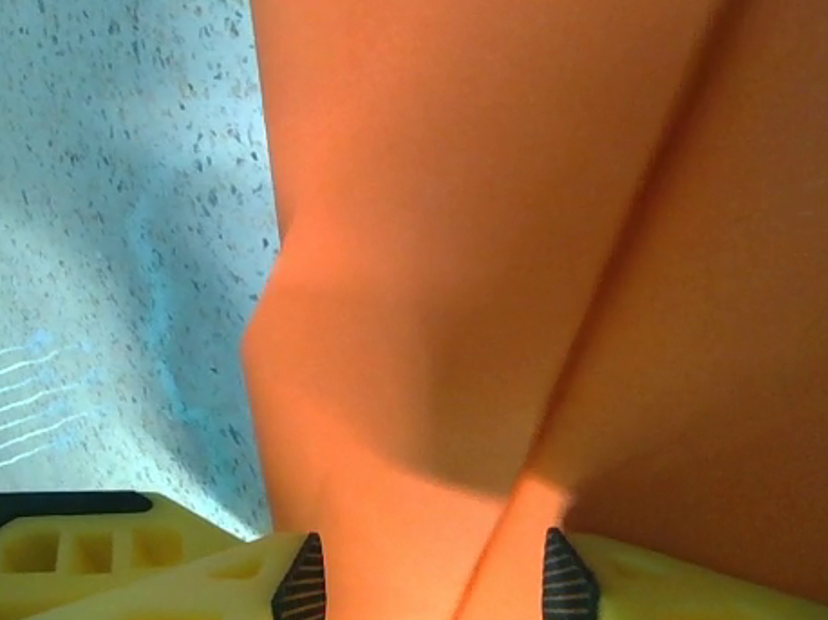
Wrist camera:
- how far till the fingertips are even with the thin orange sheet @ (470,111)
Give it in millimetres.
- roughly 14 millimetres
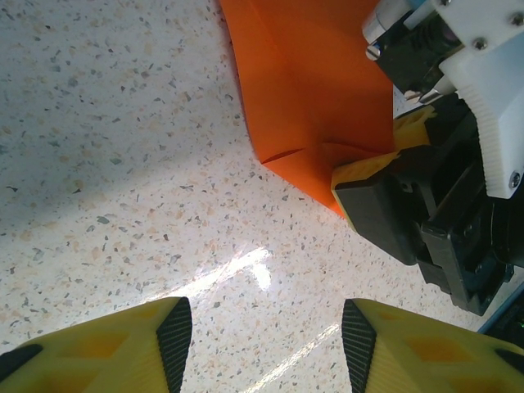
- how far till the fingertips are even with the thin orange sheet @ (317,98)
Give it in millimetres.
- roughly 114 millimetres
